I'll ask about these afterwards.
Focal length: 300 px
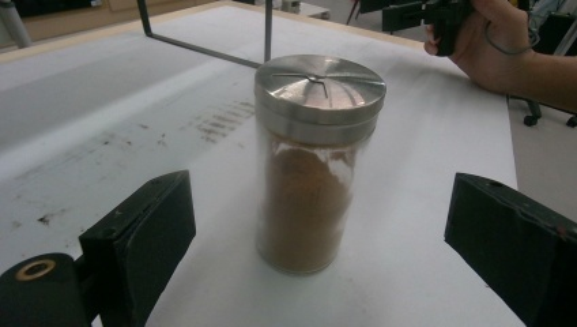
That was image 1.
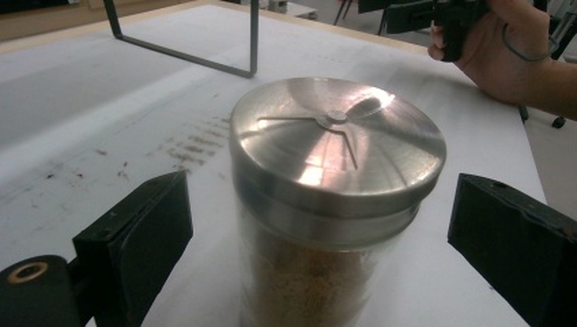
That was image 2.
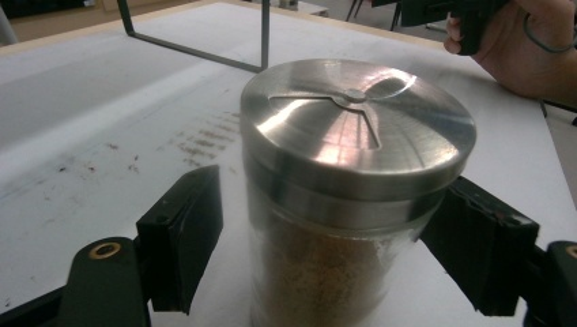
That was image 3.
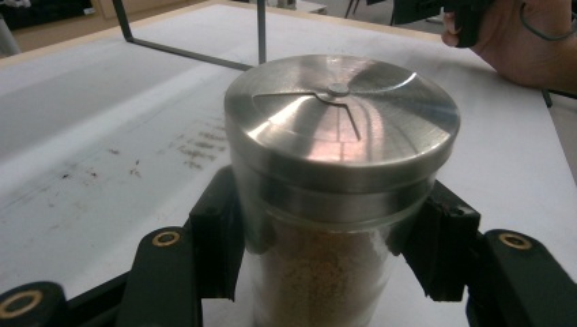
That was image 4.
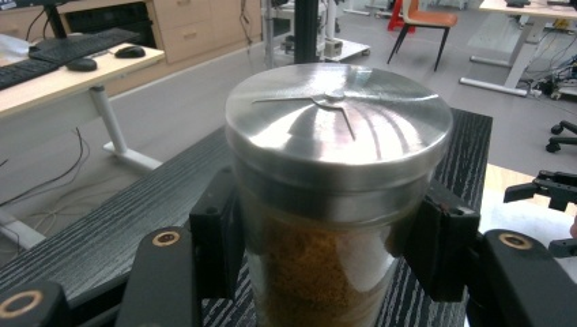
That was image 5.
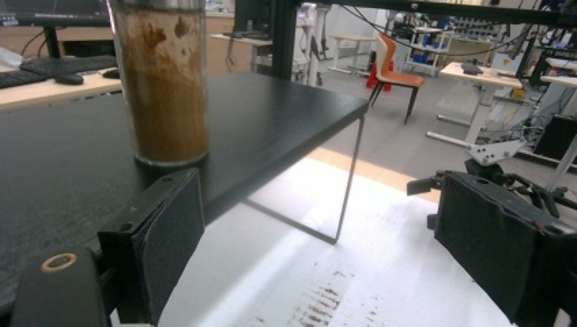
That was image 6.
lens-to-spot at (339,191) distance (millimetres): 579
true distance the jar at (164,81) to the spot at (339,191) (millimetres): 466
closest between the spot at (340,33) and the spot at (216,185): spot at (216,185)
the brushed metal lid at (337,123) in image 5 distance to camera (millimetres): 63
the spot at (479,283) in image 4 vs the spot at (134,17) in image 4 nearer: spot at (479,283) in image 4
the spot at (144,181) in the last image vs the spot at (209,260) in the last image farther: spot at (209,260) in the last image
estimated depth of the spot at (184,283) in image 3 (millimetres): 70
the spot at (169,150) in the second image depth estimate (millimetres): 211
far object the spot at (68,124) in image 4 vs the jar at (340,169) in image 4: spot at (68,124) in image 4
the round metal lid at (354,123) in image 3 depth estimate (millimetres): 56
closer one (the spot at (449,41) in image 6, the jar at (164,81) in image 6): jar at (164,81) in image 6
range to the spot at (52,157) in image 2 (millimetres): 194
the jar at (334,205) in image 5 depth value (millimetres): 57
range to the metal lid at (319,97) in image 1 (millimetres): 98
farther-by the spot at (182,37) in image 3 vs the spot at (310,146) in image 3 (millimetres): 328
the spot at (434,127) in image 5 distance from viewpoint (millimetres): 63
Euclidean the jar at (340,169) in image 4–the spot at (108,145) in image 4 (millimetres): 212
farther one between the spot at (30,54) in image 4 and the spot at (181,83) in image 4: spot at (30,54) in image 4
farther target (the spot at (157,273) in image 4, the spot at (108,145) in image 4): spot at (108,145) in image 4
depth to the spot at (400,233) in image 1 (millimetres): 185
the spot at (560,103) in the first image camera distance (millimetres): 328
